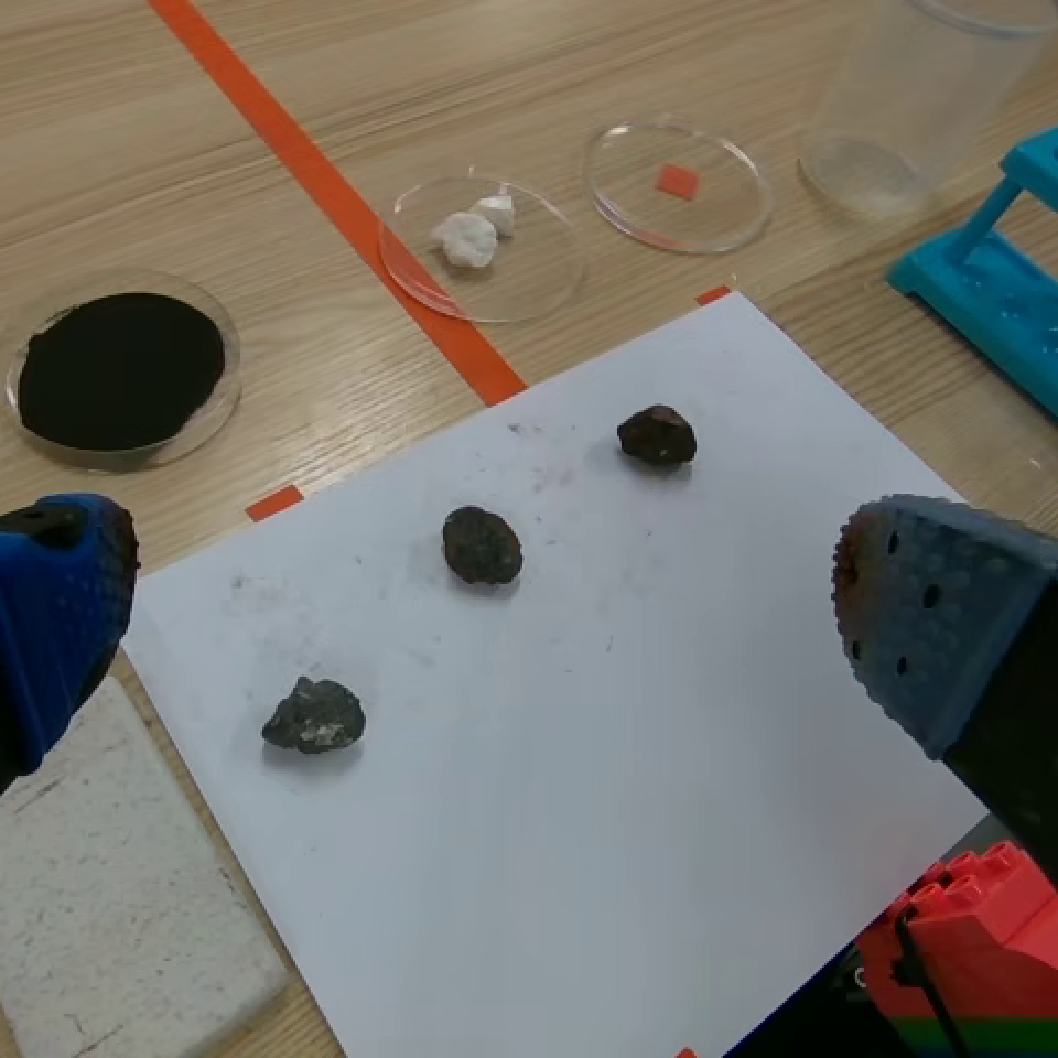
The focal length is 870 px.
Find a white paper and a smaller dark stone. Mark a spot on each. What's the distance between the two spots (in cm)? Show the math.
White paper: pixel (622, 803), depth: about 26.2 cm
Smaller dark stone: pixel (320, 717), depth: about 24.8 cm
Gap across the image: about 9.4 cm
Depth gap = 26.2 - 24.8 = 1.4 cm
Distance = sqrt(gap across the image^2 + depth gap^2) = sqrt(9.4^2 + 1.4^2) = 9.5 cm
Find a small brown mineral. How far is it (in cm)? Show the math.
Pixel: (481, 545)
Opposite edges: (444, 545), (519, 545)
Size in pixels = 519 - 444 = 75 px
Physical size: about 2.5 cm
Distance = focal length * physical size / size in pixels = 870 * 2.5 / 75 = 29.0 cm
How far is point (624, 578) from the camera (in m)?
0.302
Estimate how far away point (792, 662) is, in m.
0.293
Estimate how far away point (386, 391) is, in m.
0.334
